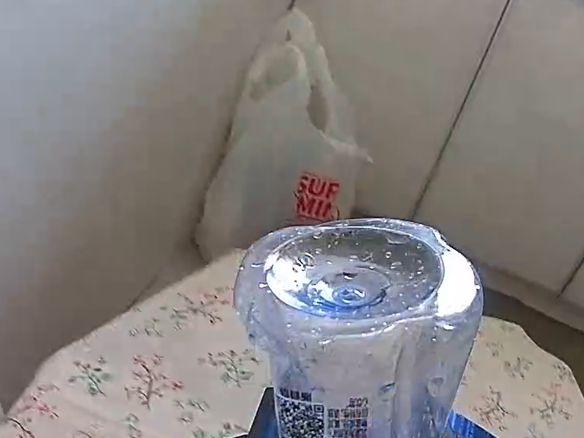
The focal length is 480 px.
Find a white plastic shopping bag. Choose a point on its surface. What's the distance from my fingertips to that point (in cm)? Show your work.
Where the fingertips would meet: at (350, 410), depth ≈ 13.1 cm
White plastic shopping bag: at (292, 161), depth ≈ 82.8 cm
Forward = object depth - fingertip depth = 82.8 - 13.1 = 69.7 cm
Right of the fingertips ≈ -10.3 cm
Down from the fingertips ≈ -25.4 cm
Total distance = √(forward² + right² + down²) = √(69.7² + (-10.3)² + (-25.4)²) = 74.9 cm
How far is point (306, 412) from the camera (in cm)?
8.1
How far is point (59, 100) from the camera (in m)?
0.400
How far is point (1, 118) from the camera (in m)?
0.331
